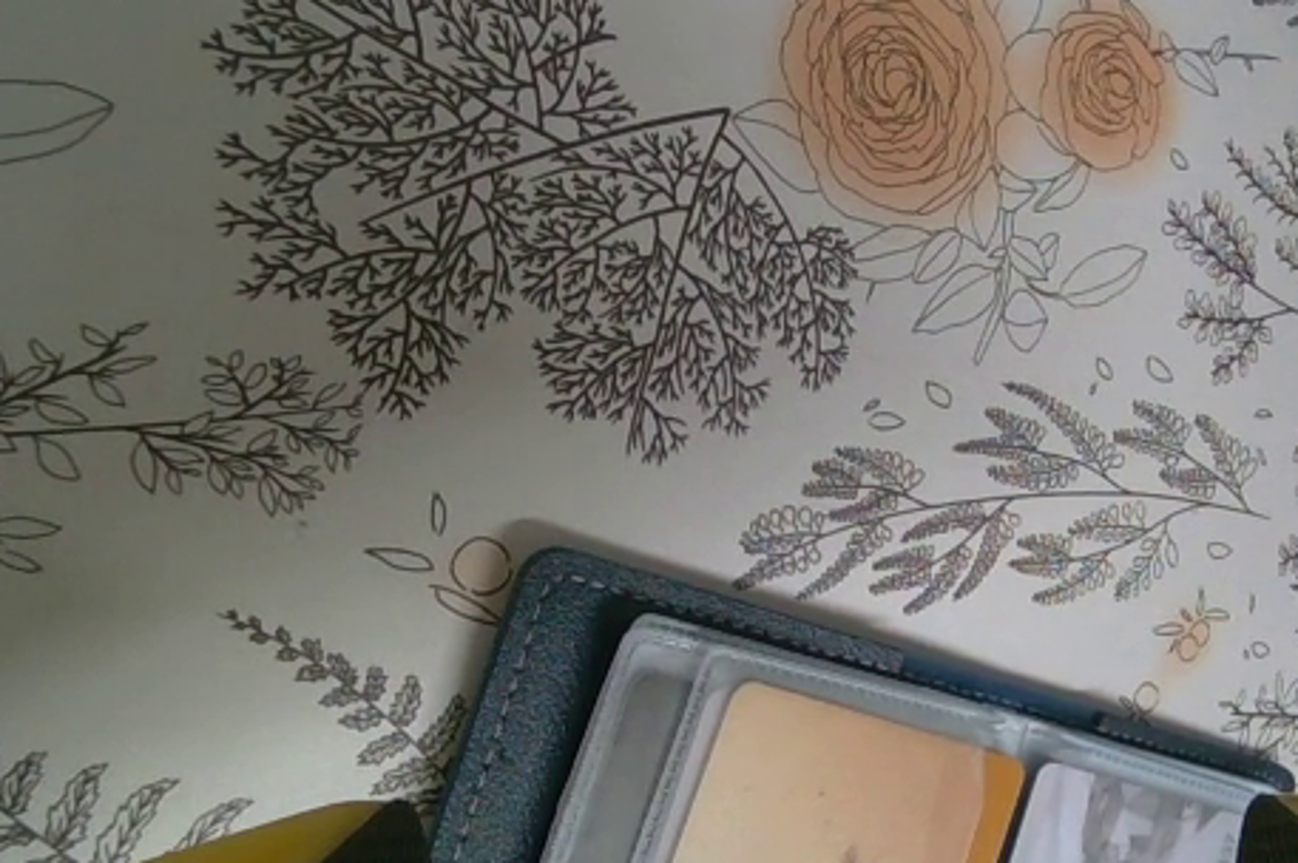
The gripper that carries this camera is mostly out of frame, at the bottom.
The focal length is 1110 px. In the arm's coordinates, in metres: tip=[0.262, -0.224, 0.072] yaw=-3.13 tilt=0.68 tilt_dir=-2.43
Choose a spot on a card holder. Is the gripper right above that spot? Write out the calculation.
Card holder: at (577, 606)
Going straight down, the gripper lands at: (619, 717)
Offset right in the picture ≈ -0.003 m
Offset up in the picture ≈ 0.013 m
Picture right, in the arm's axes = (cos(yaw), sin(yaw)) = (cos(-3.13), sin(-3.13)) = (-1.000, -0.012)
Picture up, in the arm's axes = (-sin(yaw), cos(yaw)) = (0.012, -1.000)
Move = offset right × picture right + offset up × picture up = -0.003 × (-1.000, -0.012) + 0.013 × (0.012, -1.000) = (0.003, -0.013) m
Goal = tip + move = (0.262, -0.224) + (0.003, -0.013) = (0.265, -0.237) m
Length of the move = √(0.003² + (-0.013)²) = 0.013 m
Lined up (within 0.02 m)? 0.013 < 0.02, so yes
